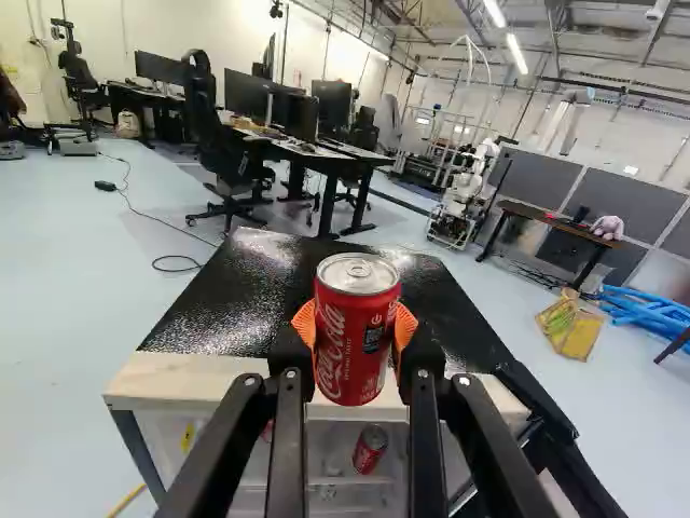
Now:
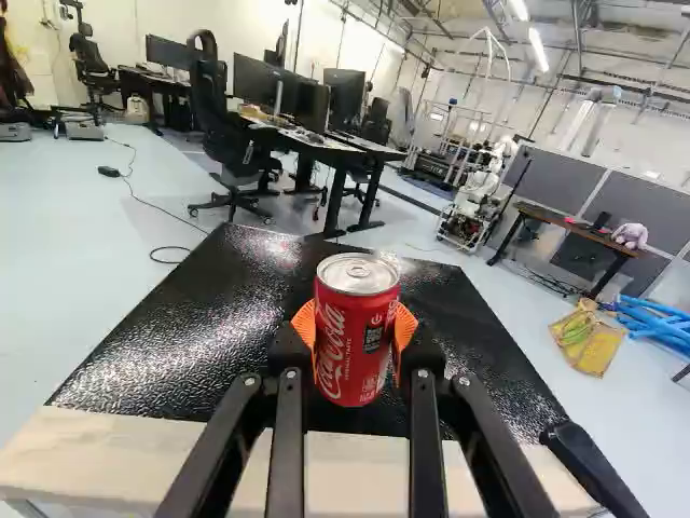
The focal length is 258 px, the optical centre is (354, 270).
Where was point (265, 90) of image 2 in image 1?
[256, 102]
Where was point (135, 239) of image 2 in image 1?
[136, 249]
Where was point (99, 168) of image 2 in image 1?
[96, 183]
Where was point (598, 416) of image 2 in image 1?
[583, 396]
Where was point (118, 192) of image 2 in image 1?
[115, 205]
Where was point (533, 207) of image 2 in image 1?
[515, 205]
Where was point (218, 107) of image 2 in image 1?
[213, 121]
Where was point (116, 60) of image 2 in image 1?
[105, 76]
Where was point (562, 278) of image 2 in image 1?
[547, 271]
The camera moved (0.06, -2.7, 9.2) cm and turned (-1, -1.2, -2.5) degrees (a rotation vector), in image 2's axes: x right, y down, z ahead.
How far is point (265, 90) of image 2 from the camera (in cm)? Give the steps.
In image 1: (256, 102)
Lens distortion: small
Without the rotation = (256, 102) rotated by (1, 1.2, 2.5) degrees = (269, 93)
Parallax in x = 269 - 265 = 4 px, too small to triangulate
Estimated depth ~ 237.8 cm
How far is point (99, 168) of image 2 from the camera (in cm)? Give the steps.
In image 1: (96, 183)
Lens distortion: too large to triangulate
Estimated depth ~ 229.3 cm
